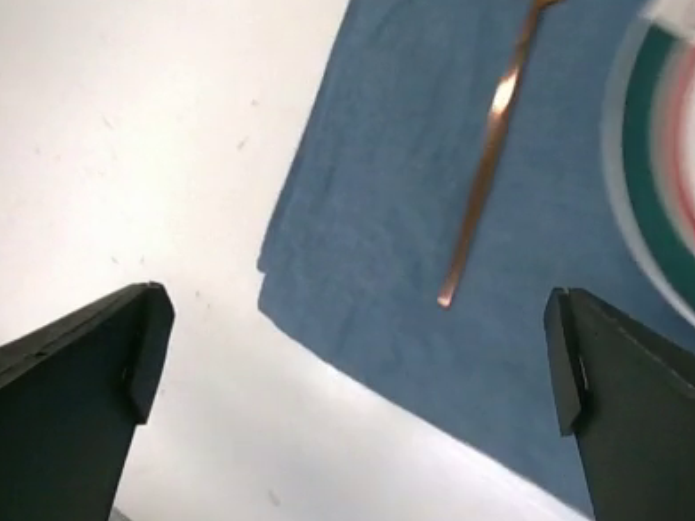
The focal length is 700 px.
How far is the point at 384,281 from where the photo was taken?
1.184 feet

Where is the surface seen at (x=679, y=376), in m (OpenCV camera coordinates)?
(0.045, 0.016, 0.093)

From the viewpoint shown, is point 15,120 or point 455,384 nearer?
point 455,384

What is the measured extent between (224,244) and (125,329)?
29.1cm

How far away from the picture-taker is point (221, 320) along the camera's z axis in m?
0.43

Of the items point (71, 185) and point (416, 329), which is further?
point (71, 185)

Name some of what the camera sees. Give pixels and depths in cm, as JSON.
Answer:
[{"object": "fork", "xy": [507, 95], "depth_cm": 32.0}]

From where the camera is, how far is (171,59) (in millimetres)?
433

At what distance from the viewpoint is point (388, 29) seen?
0.35 m

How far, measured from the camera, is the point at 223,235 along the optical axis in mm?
425

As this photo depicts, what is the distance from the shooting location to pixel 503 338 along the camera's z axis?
32.9 cm

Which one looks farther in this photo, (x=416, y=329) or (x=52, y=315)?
(x=52, y=315)

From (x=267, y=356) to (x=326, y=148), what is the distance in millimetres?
128

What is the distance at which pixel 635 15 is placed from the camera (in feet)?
0.94

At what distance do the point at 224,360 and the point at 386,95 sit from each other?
0.19 meters

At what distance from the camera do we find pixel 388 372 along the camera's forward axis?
36.5cm

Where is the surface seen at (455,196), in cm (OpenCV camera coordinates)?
(5.3, -3.1, 33.7)

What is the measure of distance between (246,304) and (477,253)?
153 mm
